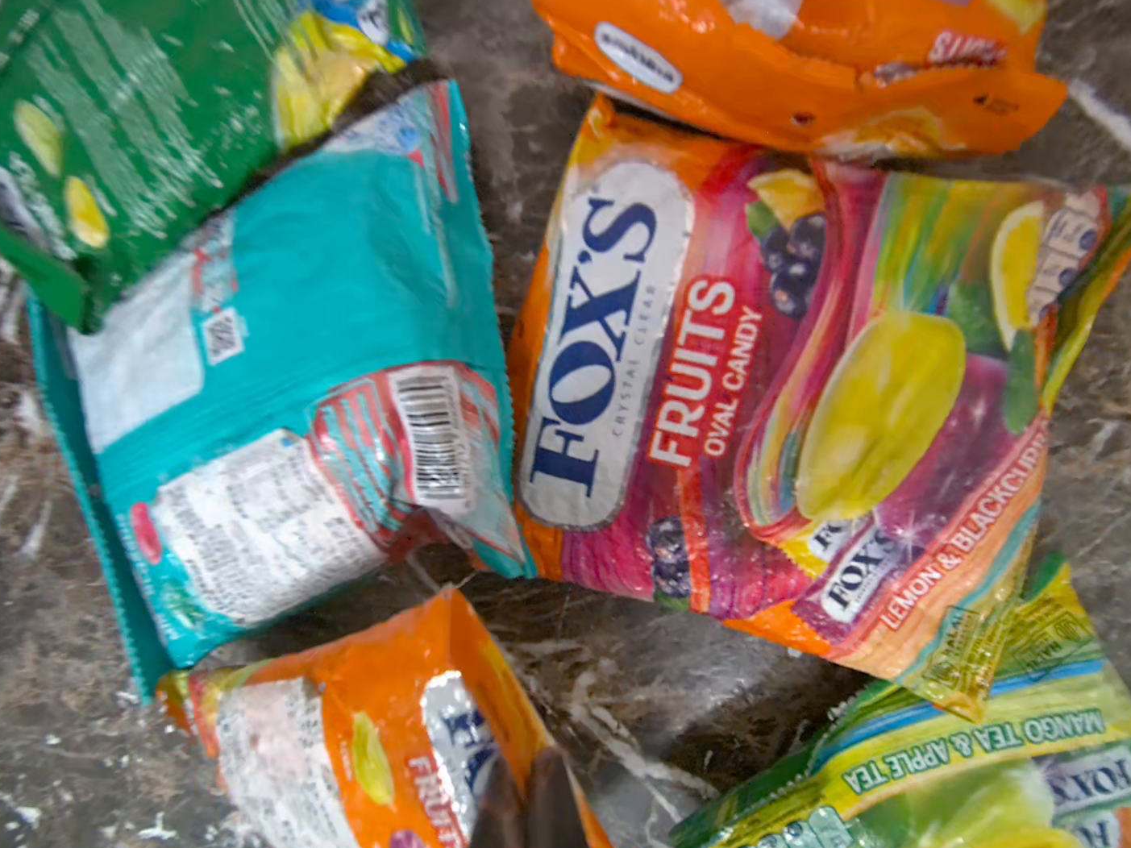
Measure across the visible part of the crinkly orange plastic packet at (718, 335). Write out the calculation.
True size ~ 13.7 cm
Edge pixels: (534, 274), (1046, 445)
Size in pixels = sqrt((1046 - 534)**2 + (445 - 274)**2) = 540 px
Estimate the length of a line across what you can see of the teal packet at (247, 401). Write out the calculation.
True size ~ 14.1 cm
Edge pixels: (67, 459), (497, 323)
Size in pixels = sqrt((497 - 67)**2 + (459 - 323)**2) = 451 px
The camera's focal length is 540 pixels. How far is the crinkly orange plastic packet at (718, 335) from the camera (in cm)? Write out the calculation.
Depth = focal length * true size / size in pixels = 540 * 13.7 / 540 = 13.7 cm
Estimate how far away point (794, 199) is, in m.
0.134
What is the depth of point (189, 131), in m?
0.145
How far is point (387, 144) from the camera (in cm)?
14.6
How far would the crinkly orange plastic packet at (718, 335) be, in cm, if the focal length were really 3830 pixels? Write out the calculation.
Depth = focal length * true size / size in pixels = 3830 * 13.7 / 540 = 97.2 cm
